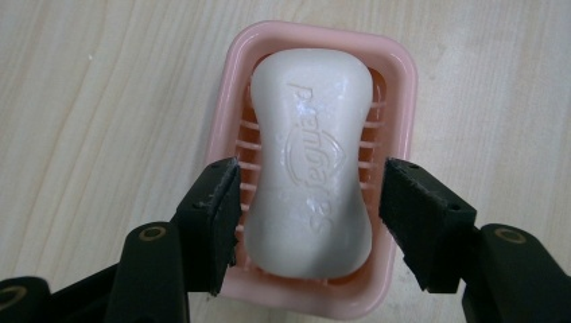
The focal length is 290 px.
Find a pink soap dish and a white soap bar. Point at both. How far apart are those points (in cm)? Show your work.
Pink soap dish: pixel (340, 299), depth: about 11.8 cm
White soap bar: pixel (307, 225), depth: about 10.5 cm
Offset in the image plane: about 3.6 cm
Depth offset = 11.8 - 10.5 = 1.3 cm
Total distance = sqrt(offset in the image plane^2 + depth offset^2) = sqrt(3.6^2 + 1.3^2) = 3.8 cm
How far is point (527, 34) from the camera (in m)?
0.157
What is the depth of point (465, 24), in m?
0.159
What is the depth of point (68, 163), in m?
0.160
